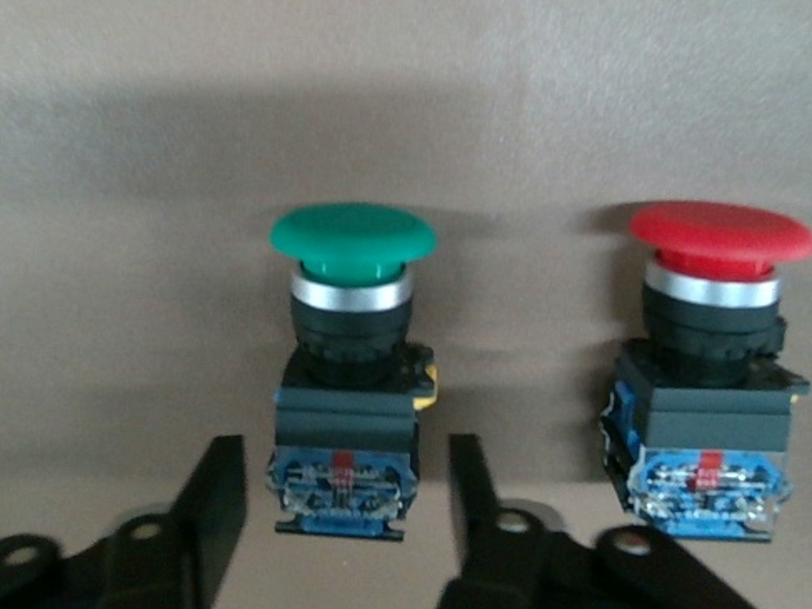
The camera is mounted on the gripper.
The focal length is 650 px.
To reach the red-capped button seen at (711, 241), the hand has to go right.
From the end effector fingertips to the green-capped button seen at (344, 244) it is 2.4in.
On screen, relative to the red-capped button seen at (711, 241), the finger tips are lower.
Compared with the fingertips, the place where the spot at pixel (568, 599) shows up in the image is lower.
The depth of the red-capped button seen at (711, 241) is 5.5in.
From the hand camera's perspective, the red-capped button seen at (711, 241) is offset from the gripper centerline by 2.4in up.
